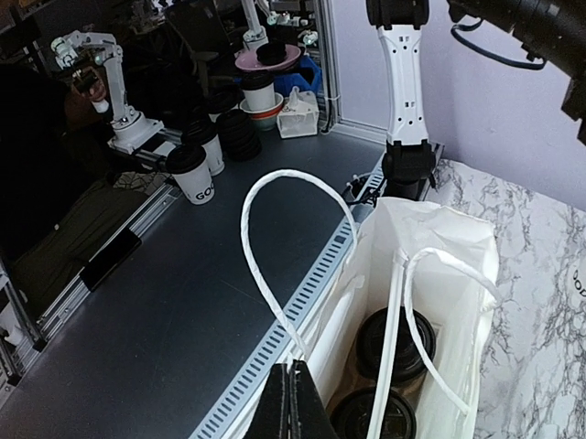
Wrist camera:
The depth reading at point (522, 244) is 18.9 inches.
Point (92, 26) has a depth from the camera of 87.8 inches.
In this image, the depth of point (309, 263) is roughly 21.4 inches.
